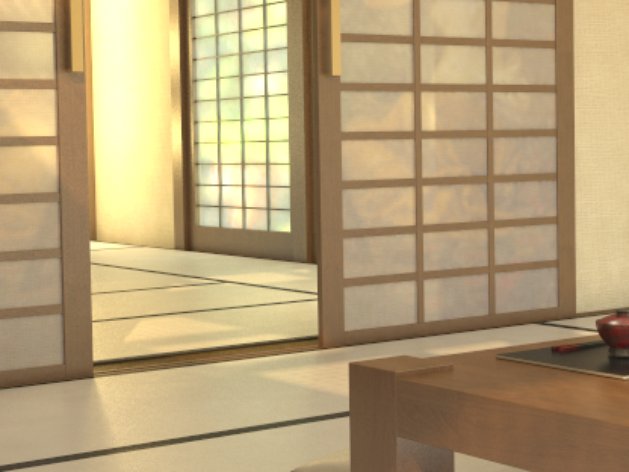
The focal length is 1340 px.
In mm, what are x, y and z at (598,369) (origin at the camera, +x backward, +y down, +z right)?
(-2290, 225, 475)

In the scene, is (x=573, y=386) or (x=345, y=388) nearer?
(x=573, y=386)

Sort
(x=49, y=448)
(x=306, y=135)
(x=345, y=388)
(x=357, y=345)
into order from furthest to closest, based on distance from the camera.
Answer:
1. (x=306, y=135)
2. (x=357, y=345)
3. (x=345, y=388)
4. (x=49, y=448)

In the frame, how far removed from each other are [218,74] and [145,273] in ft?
6.52

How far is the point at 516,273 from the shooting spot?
216 inches

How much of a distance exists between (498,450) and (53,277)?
2466 mm

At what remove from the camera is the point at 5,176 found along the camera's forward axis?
13.7ft

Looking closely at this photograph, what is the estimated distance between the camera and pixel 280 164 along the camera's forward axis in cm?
877

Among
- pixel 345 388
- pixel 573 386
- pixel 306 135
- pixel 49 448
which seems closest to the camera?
pixel 573 386

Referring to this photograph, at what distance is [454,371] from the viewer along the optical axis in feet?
7.65

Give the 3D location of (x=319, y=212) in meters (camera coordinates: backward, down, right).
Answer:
(-4.89, -0.09, 0.02)

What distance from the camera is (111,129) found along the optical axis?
34.9 ft

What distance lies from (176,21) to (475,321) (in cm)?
495

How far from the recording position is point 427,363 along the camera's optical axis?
2355mm

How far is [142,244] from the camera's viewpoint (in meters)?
10.3

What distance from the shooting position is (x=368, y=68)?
5.00 m

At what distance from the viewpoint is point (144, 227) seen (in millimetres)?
10275

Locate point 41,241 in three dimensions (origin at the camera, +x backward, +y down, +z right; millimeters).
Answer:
(-4243, 17, -872)

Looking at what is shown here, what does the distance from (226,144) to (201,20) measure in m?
0.93

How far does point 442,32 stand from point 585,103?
948mm

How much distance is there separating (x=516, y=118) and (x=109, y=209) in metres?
5.82
